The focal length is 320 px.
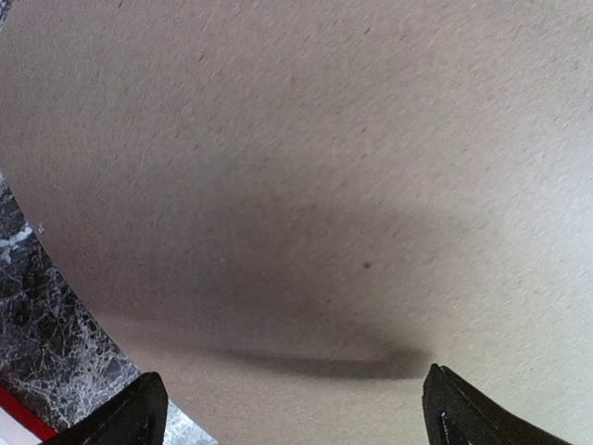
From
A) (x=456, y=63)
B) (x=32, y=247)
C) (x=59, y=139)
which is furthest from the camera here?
(x=32, y=247)

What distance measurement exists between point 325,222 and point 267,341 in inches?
2.02

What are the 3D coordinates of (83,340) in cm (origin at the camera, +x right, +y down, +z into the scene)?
(-10.5, 6.0, 13.3)

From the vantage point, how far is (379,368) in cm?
10.3

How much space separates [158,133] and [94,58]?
37 mm

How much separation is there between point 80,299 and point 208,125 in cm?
11.8

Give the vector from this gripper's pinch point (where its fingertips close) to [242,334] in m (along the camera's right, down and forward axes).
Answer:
(-0.019, -0.014, 0.018)

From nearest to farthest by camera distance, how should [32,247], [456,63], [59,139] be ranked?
[456,63]
[59,139]
[32,247]

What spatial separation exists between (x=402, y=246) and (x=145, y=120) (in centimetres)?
8.4

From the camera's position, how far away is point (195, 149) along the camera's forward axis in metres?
0.087

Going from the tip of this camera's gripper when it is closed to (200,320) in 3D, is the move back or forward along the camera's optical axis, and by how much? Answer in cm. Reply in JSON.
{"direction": "forward", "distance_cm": 2.1}

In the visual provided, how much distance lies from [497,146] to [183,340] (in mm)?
131

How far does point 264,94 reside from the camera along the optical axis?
0.078m

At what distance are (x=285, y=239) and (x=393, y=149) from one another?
39mm

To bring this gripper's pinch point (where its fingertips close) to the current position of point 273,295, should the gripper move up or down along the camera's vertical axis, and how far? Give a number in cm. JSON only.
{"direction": "up", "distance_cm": 3.1}

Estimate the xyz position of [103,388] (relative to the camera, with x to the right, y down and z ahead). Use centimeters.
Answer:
(-9.8, 8.7, 13.3)

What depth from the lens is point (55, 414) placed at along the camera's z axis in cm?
11.4

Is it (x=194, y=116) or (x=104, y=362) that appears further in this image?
(x=104, y=362)

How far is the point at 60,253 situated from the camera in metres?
0.125

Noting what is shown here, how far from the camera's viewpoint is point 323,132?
0.258ft

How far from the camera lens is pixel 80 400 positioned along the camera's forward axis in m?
0.124

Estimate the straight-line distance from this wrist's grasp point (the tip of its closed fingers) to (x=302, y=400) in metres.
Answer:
0.035

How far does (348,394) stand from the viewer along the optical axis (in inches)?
4.41

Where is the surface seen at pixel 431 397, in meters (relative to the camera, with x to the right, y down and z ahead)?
(0.047, 0.057, 0.086)

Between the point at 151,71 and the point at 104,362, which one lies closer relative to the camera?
the point at 151,71

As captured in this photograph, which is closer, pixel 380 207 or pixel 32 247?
pixel 380 207

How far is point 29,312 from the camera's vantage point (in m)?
0.119
